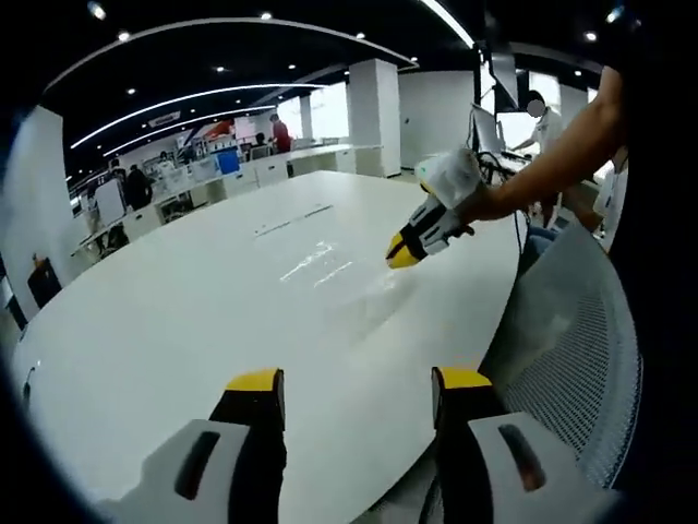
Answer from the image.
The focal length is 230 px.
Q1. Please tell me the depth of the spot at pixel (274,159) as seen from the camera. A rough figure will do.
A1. about 102 in

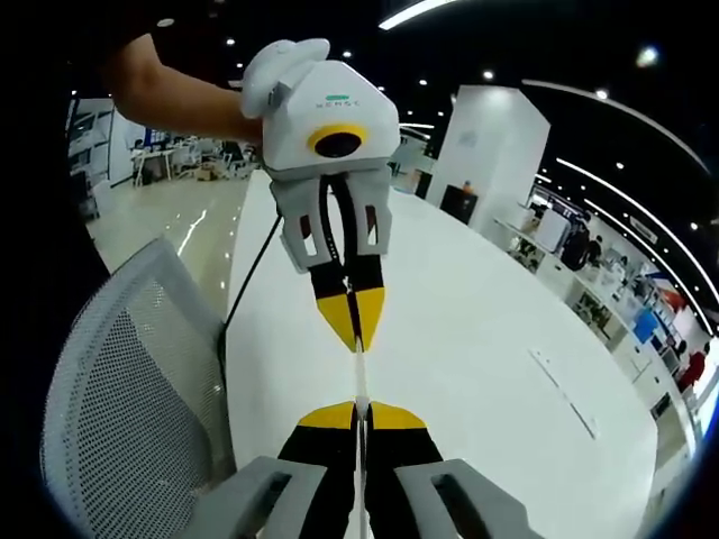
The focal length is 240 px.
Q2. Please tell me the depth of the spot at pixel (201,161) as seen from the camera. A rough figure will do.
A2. about 145 in

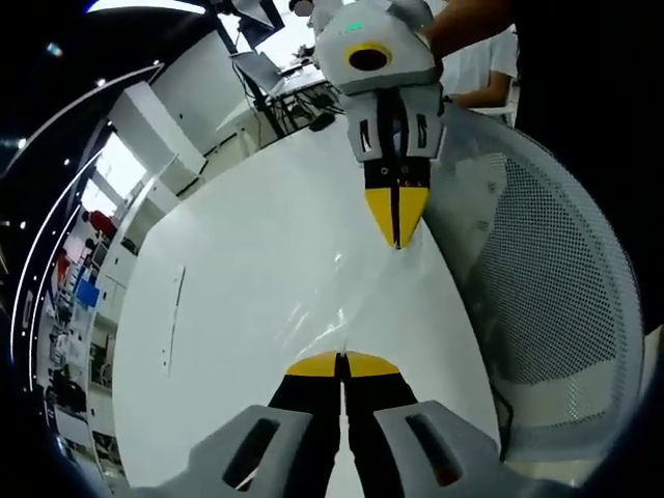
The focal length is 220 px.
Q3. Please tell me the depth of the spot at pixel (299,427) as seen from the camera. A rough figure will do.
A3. about 2 in

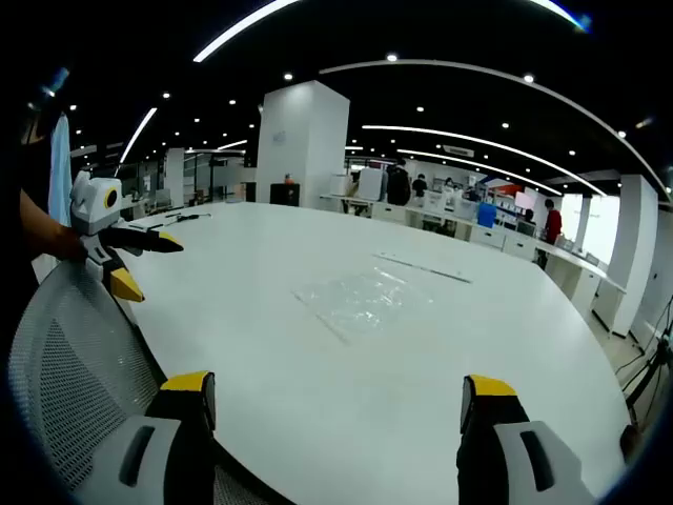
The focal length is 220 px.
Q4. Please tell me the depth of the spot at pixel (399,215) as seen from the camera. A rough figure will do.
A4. about 96 in

